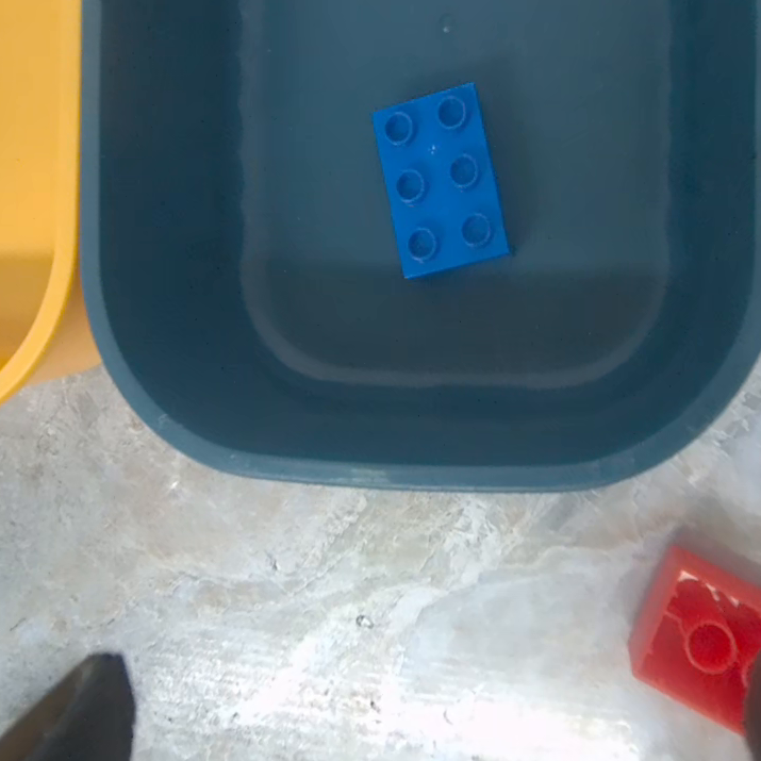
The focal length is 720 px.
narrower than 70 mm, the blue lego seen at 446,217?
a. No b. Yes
b
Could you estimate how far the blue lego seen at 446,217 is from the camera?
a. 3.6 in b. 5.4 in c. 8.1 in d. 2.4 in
c
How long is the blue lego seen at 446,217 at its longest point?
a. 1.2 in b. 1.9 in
b
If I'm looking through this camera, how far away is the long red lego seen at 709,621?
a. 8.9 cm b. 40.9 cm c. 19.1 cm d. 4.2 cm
c
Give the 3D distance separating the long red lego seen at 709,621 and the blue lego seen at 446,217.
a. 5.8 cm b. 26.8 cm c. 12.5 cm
c
